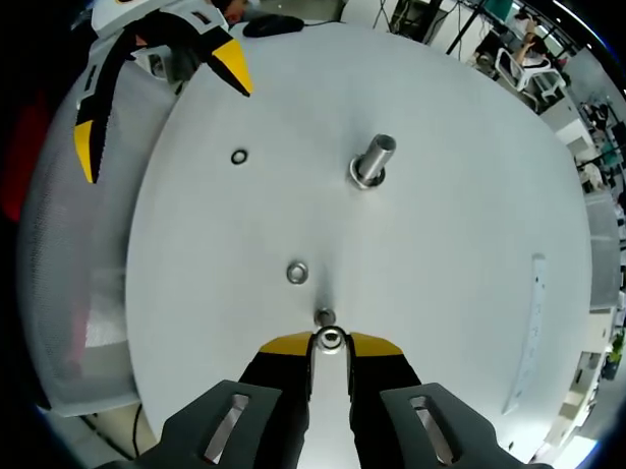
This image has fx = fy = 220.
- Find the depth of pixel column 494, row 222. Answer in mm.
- 213 mm
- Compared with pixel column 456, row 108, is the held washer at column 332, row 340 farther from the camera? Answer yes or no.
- no
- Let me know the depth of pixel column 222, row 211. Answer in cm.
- 20.0 cm
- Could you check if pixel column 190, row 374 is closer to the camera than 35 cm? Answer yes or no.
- yes
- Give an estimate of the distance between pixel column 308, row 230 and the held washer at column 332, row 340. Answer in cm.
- 10.6 cm
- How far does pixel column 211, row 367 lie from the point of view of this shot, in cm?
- 17.1 cm
